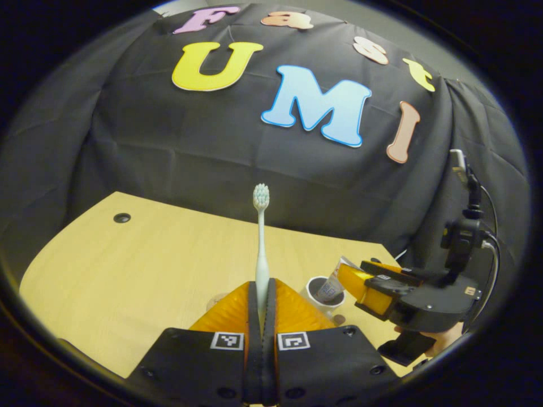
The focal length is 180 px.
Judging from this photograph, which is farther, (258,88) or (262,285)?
(258,88)

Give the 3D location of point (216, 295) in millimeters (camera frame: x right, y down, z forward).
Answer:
(-118, 228, 332)

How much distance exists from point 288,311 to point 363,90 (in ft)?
2.931

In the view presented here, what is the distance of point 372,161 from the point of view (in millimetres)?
709

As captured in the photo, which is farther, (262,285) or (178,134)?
(178,134)

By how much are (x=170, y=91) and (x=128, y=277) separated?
75.9 centimetres

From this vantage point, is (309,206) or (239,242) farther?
(309,206)

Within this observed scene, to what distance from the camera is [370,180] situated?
2.443 ft

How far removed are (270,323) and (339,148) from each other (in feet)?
2.424

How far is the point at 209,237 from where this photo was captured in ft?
1.702

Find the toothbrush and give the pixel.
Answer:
(261, 237)

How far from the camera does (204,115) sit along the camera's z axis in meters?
0.582

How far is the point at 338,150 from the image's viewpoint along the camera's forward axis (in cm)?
67.8

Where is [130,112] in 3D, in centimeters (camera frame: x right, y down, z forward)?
(-61.9, -47.7, 52.0)

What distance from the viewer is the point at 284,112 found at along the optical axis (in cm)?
60.4

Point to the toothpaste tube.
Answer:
(334,282)

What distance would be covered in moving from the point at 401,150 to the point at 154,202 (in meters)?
1.113

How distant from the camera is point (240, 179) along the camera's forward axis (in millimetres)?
697

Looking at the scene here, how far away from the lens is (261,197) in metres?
0.165
